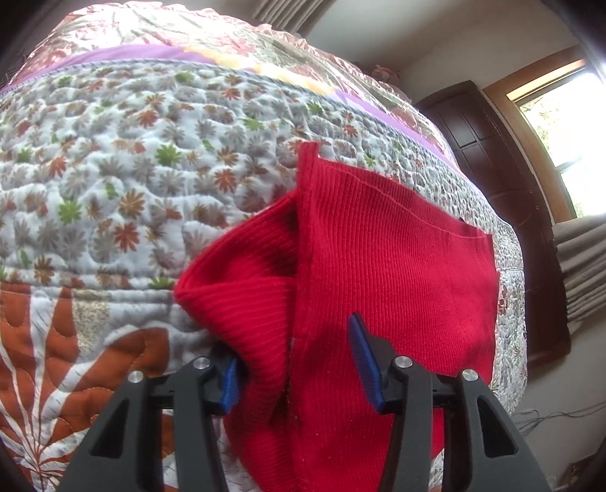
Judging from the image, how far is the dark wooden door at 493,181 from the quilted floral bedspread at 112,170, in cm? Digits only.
138.0

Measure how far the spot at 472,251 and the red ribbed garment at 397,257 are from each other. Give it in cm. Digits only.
18.3

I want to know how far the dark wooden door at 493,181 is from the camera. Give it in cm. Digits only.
88.2

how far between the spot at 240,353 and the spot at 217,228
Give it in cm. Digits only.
5.7

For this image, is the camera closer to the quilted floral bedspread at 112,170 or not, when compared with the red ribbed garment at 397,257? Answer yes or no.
yes

